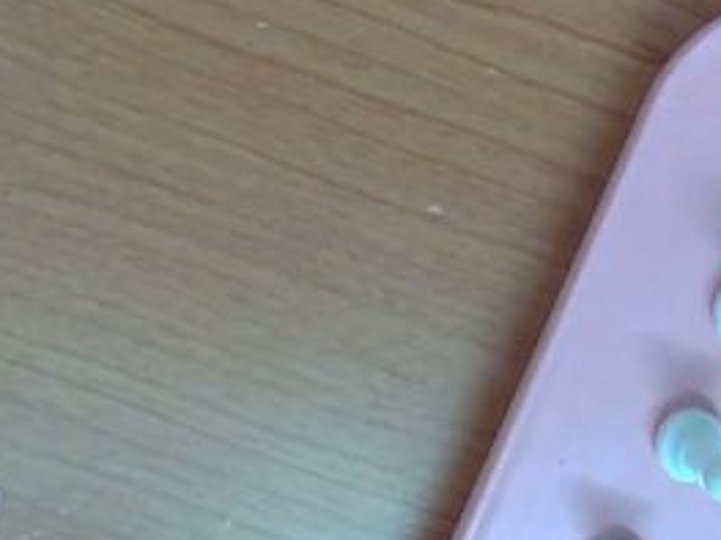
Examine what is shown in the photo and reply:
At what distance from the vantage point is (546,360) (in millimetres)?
226

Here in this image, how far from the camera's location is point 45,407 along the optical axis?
232 millimetres

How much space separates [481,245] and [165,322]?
67 millimetres

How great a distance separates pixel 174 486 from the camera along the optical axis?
0.238 metres

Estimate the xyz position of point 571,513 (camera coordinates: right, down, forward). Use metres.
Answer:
(0.047, 0.053, 0.241)

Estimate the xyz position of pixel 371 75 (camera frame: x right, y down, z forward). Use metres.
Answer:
(0.002, -0.040, 0.218)

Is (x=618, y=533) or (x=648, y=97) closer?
(x=648, y=97)

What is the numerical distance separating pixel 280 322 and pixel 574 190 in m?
0.068

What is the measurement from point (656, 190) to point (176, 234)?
0.100m

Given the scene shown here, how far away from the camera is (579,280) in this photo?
0.219m

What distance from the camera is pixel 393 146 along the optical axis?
8.72 inches

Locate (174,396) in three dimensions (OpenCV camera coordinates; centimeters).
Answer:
(-3.9, 2.6, 23.3)

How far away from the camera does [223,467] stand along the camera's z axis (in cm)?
23.8

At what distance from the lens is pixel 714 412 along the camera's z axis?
9.31 inches

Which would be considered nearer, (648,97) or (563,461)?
(648,97)

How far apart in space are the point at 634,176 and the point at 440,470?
76 mm

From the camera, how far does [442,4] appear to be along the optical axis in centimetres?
21.4

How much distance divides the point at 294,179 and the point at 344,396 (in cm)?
4.8

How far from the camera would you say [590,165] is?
0.224 m
